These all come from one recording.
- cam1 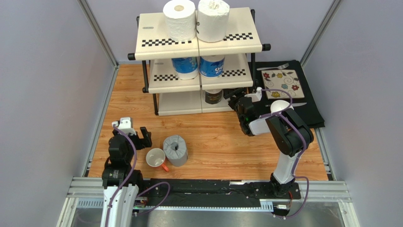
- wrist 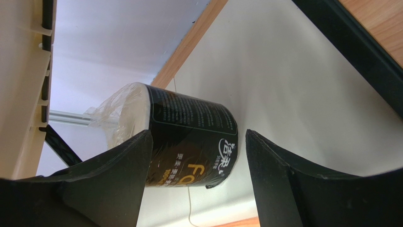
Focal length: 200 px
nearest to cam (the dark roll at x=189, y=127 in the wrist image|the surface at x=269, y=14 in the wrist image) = The dark roll at x=189, y=127 in the wrist image.
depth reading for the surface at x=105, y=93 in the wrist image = 599 millimeters.
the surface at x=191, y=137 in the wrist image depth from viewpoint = 182 millimeters.
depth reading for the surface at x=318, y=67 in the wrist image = 154 millimeters.
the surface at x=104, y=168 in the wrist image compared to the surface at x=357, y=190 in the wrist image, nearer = The surface at x=357, y=190 in the wrist image.
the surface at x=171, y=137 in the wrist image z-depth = 172 millimeters.
